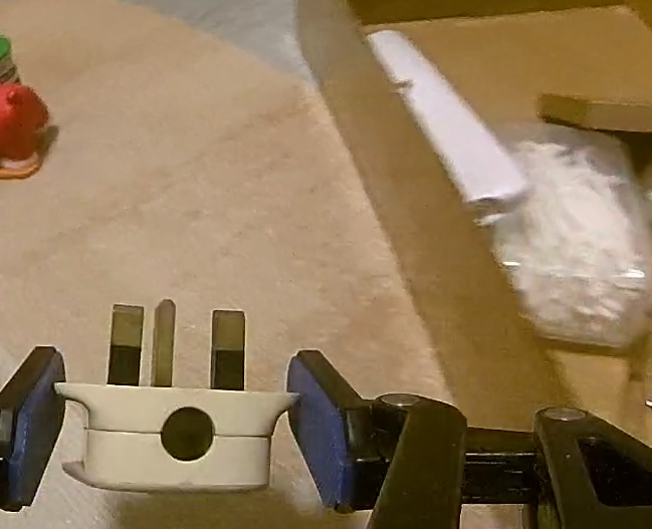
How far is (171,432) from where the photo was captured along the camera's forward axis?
0.122m

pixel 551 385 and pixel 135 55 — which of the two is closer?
pixel 551 385

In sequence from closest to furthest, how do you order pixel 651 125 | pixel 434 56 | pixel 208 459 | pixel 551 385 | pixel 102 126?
pixel 208 459 → pixel 551 385 → pixel 651 125 → pixel 102 126 → pixel 434 56

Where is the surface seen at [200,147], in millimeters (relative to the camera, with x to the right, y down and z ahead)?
(-53, -50, 316)

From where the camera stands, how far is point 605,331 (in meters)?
0.230

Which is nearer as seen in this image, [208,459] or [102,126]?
[208,459]

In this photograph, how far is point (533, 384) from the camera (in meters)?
0.165

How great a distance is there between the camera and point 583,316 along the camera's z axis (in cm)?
23.0

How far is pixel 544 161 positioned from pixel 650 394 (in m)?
0.093

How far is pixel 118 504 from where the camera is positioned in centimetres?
19.9

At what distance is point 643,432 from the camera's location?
21.9 cm

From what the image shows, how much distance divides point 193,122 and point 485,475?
26.6 cm

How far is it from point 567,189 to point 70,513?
193 mm

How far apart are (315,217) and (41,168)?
0.399 feet

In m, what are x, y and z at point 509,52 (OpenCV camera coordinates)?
(0.100, -0.108, 0.377)

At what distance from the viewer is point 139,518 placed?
7.71 inches

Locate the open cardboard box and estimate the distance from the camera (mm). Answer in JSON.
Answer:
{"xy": [341, 35], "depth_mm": 283}

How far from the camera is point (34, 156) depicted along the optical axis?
11.97 inches

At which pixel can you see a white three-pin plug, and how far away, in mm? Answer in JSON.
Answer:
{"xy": [140, 447], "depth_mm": 120}

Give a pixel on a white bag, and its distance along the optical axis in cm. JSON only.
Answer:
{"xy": [582, 236], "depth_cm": 24.2}
